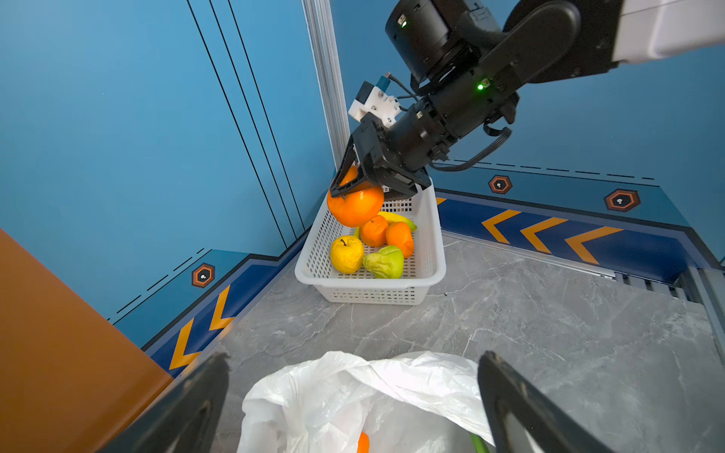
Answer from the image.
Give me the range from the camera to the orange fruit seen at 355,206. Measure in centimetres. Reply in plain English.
32.1 centimetres, roughly.
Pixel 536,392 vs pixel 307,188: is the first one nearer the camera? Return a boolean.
true
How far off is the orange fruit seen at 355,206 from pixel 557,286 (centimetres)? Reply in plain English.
Roughly 42.3 centimetres.
